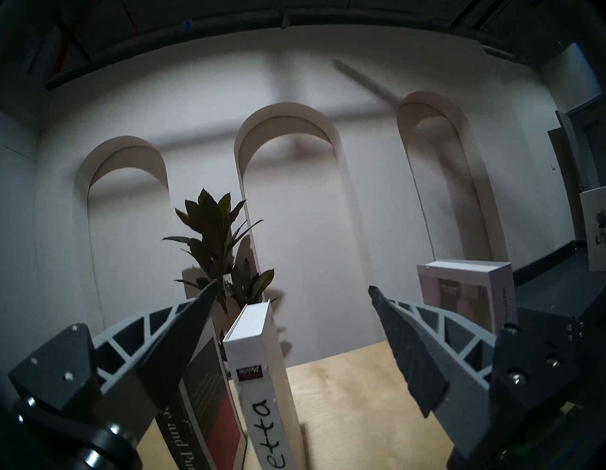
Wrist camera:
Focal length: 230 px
Operator: What's the length of the vector from the surface at (239, 253) to the surface at (472, 75) in metres? Answer in JSON.
Robot: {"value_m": 2.80}
Operator: Say the depth of the surface at (285, 204). Measure in metres. Answer in JSON.
Robot: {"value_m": 1.79}
Operator: Range to the surface at (389, 270) in metres? Answer in JSON.
Robot: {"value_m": 1.61}
Operator: Would you say the surface at (458, 199) is behind the surface at (228, 66), depth-wise, from the camera's view? Answer in JSON.
Robot: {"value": true}
Operator: How much distance lies between the surface at (458, 199) and the surface at (389, 270), point to point in metres? Answer in JSON.
Robot: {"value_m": 1.04}
